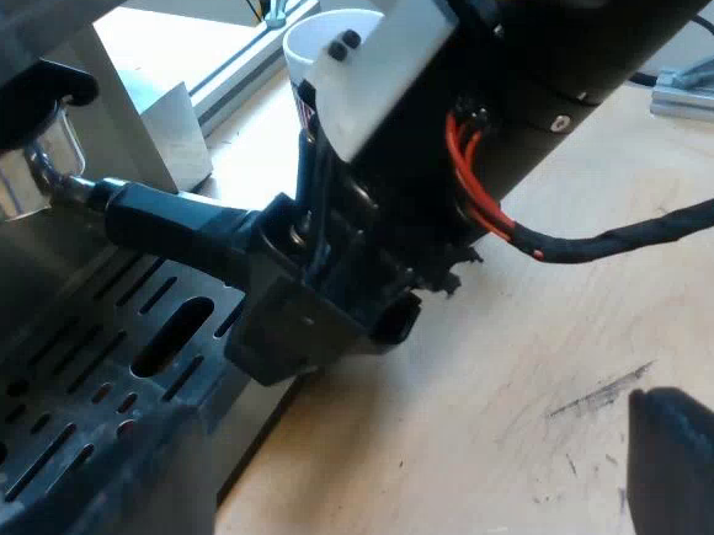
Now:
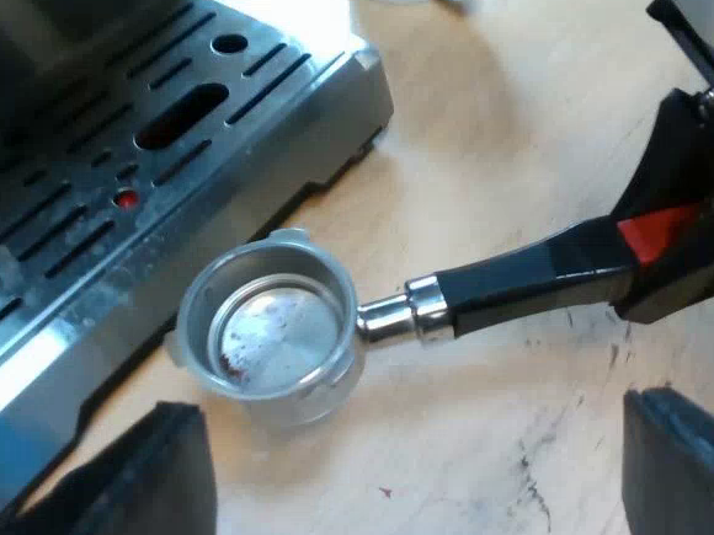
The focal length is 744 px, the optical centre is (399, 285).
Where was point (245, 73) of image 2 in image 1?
[226, 285]
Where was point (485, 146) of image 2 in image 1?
[462, 303]
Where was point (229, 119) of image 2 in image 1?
[217, 332]
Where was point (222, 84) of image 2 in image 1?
[207, 297]
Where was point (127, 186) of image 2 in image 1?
[128, 418]
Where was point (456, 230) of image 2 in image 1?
[449, 392]
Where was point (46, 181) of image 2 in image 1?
[50, 427]
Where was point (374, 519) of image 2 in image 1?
out of view
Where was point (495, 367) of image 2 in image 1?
[513, 530]
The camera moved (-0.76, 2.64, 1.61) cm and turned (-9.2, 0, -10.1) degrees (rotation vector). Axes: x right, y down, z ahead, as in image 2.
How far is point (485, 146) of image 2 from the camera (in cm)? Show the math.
Match in image 1: (462, 303)
Lens distortion: small
With the camera's turn undone = (462, 303) rotated by (9.2, 0, 10.1) degrees = (469, 194)
Parallax in y = 194 - 146 = 48 px
Pixels from centre = 194 - 285 = -91 px
Depth = (focal length · move down - pixels from centre · move ahead) / parallax = (744 · 2.64 - (-91) · 1.61) / 48 = (1964.16 - (-146.51)) / 48 = 2110.67 / 48 = 44.0 cm
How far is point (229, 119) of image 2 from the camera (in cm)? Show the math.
Match in image 1: (217, 332)
Lens distortion: small
With the camera's turn undone = (217, 332) rotated by (9.2, 0, 10.1) degrees = (221, 180)
Parallax in y = 180 - 119 = 61 px
Pixels from centre = 180 - 285 = -105 px
Depth = (focal length · move down - pixels from centre · move ahead) / parallax = (744 · 2.64 - (-105) · 1.61) / 61 = (1964.16 - (-169.05)) / 61 = 2133.21 / 61 = 35.0 cm
